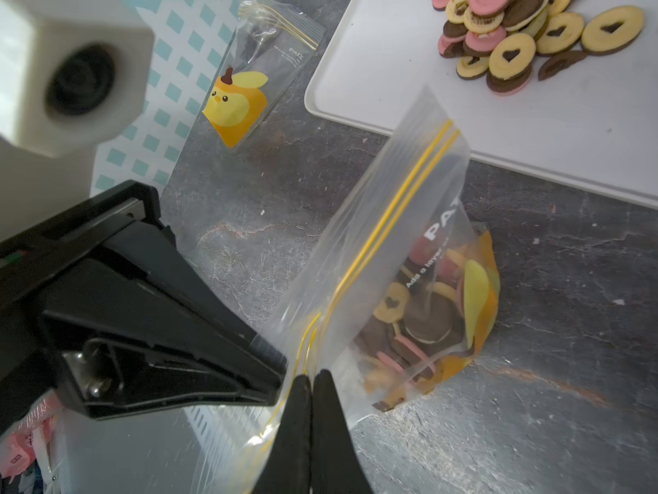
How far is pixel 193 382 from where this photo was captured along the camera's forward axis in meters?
0.104

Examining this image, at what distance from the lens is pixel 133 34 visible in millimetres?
61

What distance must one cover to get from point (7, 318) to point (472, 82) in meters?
0.336

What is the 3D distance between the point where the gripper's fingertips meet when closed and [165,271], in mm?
66

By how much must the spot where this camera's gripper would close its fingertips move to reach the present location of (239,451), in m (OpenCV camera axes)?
(-0.097, 0.169, 0.217)

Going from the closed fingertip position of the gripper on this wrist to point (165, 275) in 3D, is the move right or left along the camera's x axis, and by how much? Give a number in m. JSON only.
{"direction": "left", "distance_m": 0.053}

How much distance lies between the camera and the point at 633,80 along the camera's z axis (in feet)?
0.667

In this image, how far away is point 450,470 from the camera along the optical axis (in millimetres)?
211

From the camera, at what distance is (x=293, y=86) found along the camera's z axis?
1.362 ft

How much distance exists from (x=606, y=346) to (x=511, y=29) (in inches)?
9.04

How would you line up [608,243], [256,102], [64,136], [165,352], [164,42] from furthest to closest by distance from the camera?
[164,42], [256,102], [608,243], [165,352], [64,136]

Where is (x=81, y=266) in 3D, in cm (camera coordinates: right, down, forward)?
(-8.2, 0.6, 8.5)

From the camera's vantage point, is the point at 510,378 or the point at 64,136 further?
the point at 510,378

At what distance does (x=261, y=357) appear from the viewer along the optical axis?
0.101 m

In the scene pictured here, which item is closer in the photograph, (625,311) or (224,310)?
(224,310)

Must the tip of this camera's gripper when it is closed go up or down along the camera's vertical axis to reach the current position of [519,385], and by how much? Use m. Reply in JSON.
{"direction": "down", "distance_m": 0.040}

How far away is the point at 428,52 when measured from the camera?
0.295 m

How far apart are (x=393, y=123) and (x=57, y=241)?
293 mm

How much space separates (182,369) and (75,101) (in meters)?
0.089

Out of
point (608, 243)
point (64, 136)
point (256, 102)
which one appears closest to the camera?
point (64, 136)

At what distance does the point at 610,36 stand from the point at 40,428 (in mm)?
1069

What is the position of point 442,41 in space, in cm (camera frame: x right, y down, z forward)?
(11.1, -18.9, 27.7)

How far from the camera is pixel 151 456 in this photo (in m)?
0.397

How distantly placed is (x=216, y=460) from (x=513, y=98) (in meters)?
0.465

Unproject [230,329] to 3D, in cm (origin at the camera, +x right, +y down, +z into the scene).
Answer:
(-3.7, 2.8, 10.1)

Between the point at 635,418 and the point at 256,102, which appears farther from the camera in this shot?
the point at 256,102

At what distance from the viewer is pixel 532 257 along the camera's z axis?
21.3 centimetres
